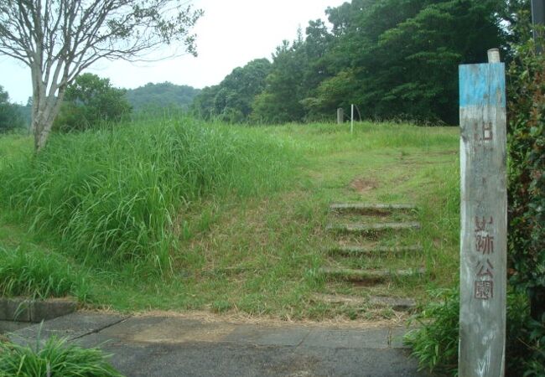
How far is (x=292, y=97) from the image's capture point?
39.5 m

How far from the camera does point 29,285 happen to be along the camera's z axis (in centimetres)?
566

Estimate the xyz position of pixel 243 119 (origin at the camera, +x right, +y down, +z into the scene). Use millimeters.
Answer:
(-628, -1501, 12062)

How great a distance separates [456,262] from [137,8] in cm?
620

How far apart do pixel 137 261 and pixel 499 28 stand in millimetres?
24737

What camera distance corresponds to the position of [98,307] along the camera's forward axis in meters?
5.52

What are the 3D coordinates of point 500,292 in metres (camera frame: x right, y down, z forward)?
(1.29, 0.59, 3.14)

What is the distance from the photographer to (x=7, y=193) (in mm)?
8180

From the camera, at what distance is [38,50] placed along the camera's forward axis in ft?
27.3

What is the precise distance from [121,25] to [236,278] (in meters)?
4.83

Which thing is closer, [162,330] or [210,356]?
[210,356]

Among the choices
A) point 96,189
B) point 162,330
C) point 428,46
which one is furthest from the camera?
point 428,46

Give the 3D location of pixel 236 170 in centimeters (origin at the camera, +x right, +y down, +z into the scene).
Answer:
(-51, -26, 801)

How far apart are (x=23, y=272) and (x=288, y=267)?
2.74 meters

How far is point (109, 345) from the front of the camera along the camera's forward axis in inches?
171

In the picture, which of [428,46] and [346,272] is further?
[428,46]

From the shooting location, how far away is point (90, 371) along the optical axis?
3.38m

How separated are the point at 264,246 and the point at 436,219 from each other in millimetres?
2006

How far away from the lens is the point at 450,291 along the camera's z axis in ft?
12.9

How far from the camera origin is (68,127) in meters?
10.4

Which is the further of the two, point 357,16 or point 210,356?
point 357,16

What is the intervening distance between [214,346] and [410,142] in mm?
8865

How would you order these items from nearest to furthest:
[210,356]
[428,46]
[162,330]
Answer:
[210,356] → [162,330] → [428,46]
